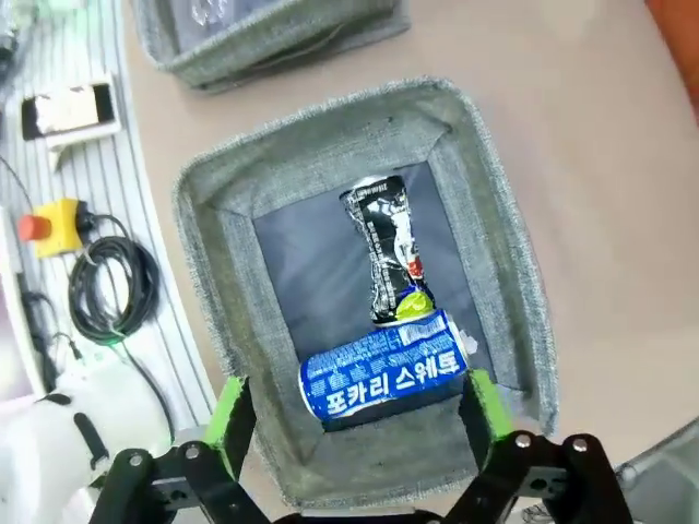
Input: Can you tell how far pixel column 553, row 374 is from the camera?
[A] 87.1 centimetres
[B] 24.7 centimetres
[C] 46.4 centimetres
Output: B
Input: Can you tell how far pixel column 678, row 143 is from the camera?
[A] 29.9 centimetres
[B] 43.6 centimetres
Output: A
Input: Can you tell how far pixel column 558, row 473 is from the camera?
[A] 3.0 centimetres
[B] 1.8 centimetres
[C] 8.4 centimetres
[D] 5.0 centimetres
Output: C
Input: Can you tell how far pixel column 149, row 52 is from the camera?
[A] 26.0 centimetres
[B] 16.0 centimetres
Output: A
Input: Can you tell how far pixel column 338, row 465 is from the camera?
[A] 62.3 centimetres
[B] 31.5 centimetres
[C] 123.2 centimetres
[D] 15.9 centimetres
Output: B
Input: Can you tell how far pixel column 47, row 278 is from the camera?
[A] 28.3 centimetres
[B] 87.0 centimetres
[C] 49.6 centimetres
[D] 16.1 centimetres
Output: C
